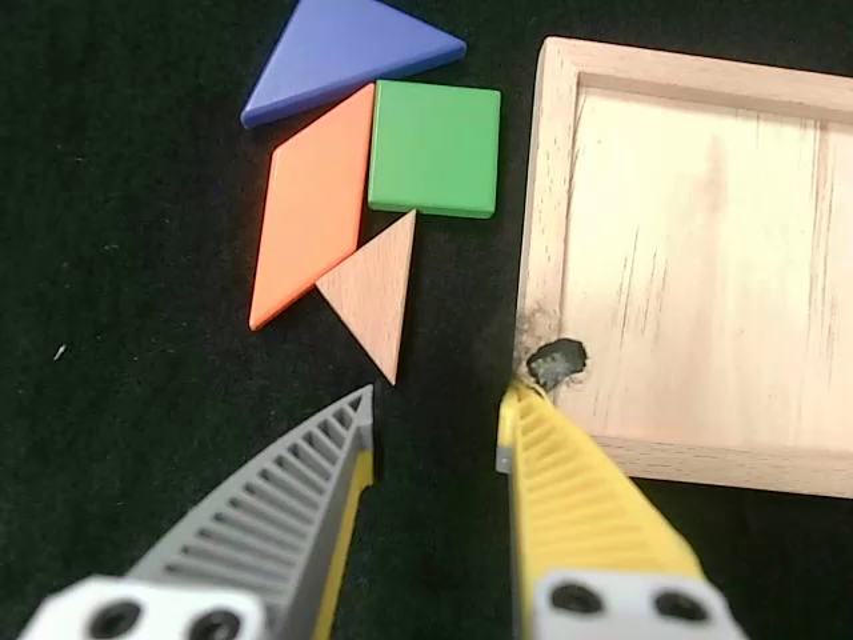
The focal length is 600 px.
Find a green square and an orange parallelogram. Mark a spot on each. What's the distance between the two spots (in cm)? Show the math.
Green square: pixel (436, 148), depth ≈ 16.5 cm
Orange parallelogram: pixel (313, 206), depth ≈ 16.2 cm
Difference across the image ≈ 3.7 cm
Depth difference = 16.5 − 16.2 = 0.3 cm
Total distance = √(difference across the image² + depth difference²) = √(3.7² + 0.3²) = 3.7 cm
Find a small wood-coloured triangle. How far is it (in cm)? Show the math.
Position in the image: (376, 286)
Edges: (316, 286), (406, 297)
Span in pixels = √((406 − 316)² + (297 − 286)²) = 91 px
Physical span ≈ 2.4 cm
Distance = focal length × physical span / span in pixels = 600 × 2.4 / 91 = 15.8 cm
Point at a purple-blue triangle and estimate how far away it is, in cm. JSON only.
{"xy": [340, 55], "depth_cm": 16.8}
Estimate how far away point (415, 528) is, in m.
0.163
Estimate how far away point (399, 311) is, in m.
0.160
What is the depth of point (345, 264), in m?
0.161
